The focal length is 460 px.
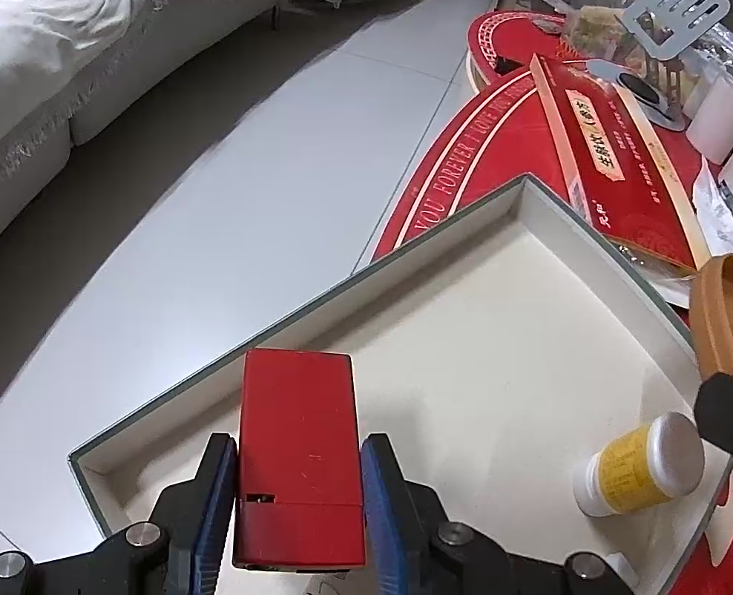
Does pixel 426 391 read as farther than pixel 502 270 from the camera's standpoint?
No

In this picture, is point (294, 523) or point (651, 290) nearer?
point (294, 523)

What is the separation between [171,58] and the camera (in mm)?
813

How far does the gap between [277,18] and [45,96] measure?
1028 mm

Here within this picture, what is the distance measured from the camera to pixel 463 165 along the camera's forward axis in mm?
315

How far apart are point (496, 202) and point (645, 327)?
119 mm

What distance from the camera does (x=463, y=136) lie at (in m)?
0.338

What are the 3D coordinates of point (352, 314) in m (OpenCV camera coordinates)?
(-0.007, 0.008, 0.221)

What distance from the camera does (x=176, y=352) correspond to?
2.181 feet

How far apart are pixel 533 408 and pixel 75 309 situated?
0.742m

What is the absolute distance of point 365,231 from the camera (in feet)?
2.827

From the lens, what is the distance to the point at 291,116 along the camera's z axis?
1.033 meters

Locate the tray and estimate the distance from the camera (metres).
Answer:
(457, 219), 0.238 metres

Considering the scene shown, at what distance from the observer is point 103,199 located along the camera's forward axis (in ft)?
2.650

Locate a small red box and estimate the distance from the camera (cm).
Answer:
(298, 458), 11.3 cm

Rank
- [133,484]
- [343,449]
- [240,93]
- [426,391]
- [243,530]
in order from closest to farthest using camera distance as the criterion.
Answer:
1. [243,530]
2. [343,449]
3. [133,484]
4. [426,391]
5. [240,93]

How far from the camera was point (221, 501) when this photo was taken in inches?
3.38

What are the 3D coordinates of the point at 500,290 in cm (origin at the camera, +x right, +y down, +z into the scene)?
(7.6, -0.5, 25.2)

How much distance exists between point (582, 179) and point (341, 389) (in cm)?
25.7
